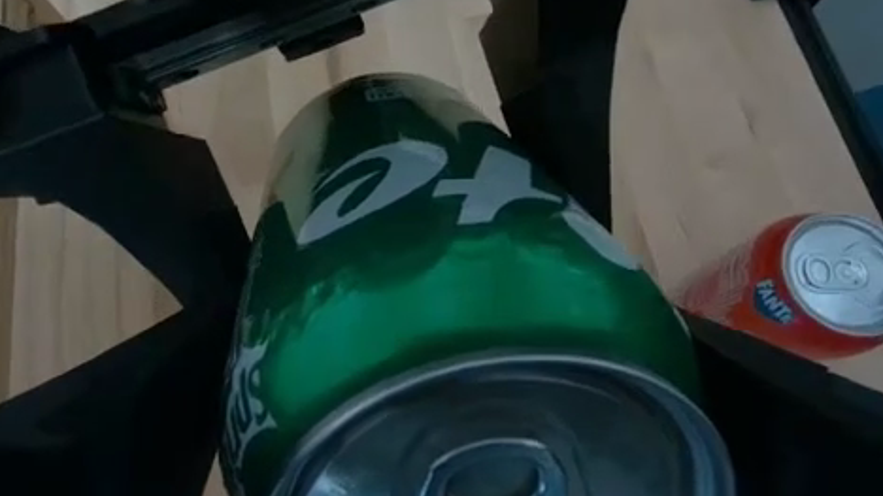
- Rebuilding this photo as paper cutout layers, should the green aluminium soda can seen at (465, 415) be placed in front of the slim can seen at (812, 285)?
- yes
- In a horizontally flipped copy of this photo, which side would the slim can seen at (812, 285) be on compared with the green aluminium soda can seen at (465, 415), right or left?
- left
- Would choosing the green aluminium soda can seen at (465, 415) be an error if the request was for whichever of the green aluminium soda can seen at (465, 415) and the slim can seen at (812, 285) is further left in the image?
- no
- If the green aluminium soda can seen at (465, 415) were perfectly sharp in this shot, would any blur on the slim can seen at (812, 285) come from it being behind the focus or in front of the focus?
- behind the focus
